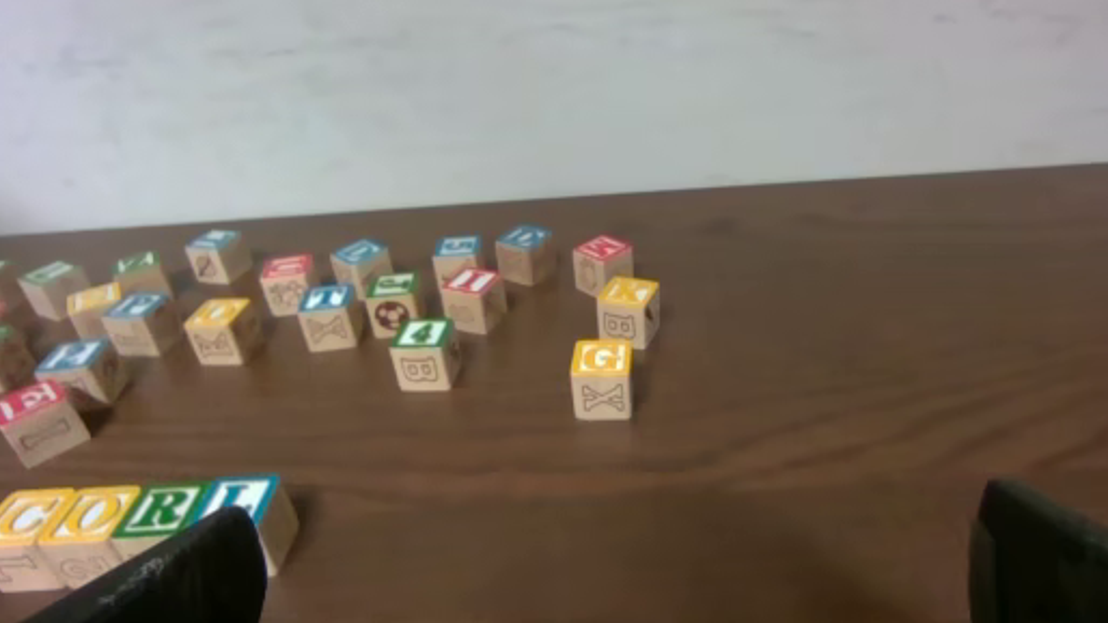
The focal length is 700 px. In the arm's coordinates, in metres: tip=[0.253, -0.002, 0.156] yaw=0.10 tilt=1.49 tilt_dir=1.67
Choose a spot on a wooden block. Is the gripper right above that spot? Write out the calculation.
Wooden block: pixel (78, 552)
Spot straight below the gripper: below the image
Gap right in the image ≈ -0.221 m
Gap up in the image ≈ 0.129 m
Image right, in the arm's axes = (cos(yaw), sin(yaw)) = (cos(0.10), sin(0.10)) = (0.995, 0.100)
Image up, in the arm's axes = (-sin(yaw), cos(yaw)) = (-0.100, 0.995)
Move = gap right × image right + gap up × image up = -0.221 × (0.995, 0.100) + 0.129 × (-0.100, 0.995) = (-0.233, 0.106) m
Goal = tip + move = (0.253, -0.002) + (-0.233, 0.106) = (0.020, 0.104) m
Length of the move = √((-0.233)² + 0.106²) = 0.256 m
Lined up (within 0.02 m)? 0.256 ≥ 0.02, so no
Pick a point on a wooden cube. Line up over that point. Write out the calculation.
Wooden cube: pixel (604, 253)
Spot straight below the gripper: below the image
Gap right in the image ≈ -0.007 m
Gap up in the image ≈ 0.350 m
Image right, in the arm's axes = (cos(yaw), sin(yaw)) = (cos(0.10), sin(0.10)) = (0.995, 0.100)
Image up, in the arm's axes = (-sin(yaw), cos(yaw)) = (-0.100, 0.995)
Move = gap right × image right + gap up × image up = -0.007 × (0.995, 0.100) + 0.350 × (-0.100, 0.995) = (-0.042, 0.348) m
Goal = tip + move = (0.253, -0.002) + (-0.042, 0.348) = (0.211, 0.346) m
Length of the move = √((-0.042)² + 0.348²) = 0.351 m
Lined up before moving (within 0.02 m)? 0.351 ≥ 0.02, so no
